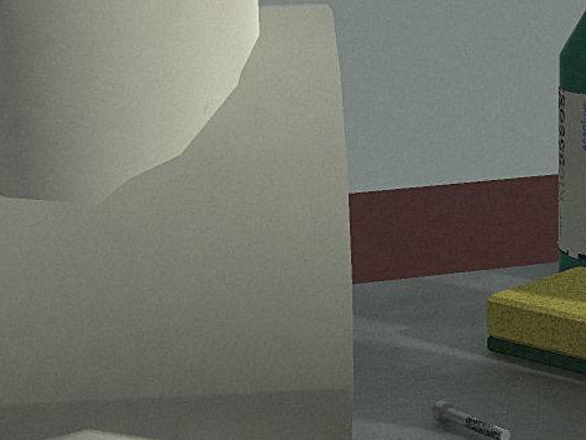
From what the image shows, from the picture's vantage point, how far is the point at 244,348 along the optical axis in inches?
12.82

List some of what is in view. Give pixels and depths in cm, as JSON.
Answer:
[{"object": "bolt", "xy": [469, 421], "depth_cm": 61.0}]

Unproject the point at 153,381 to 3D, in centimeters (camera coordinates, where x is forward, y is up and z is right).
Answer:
(32.8, -3.3, -2.8)

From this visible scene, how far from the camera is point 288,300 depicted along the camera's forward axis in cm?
32.1

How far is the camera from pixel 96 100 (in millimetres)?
309

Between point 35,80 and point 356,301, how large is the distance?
0.500m

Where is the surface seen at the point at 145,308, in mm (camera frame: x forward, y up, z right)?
(321, -17, -29)

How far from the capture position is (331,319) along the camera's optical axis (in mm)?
324

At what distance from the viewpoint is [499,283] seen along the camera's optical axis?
2.687ft

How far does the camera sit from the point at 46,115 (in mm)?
310

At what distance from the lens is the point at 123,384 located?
12.91 inches

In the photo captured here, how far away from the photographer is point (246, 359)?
32.7cm
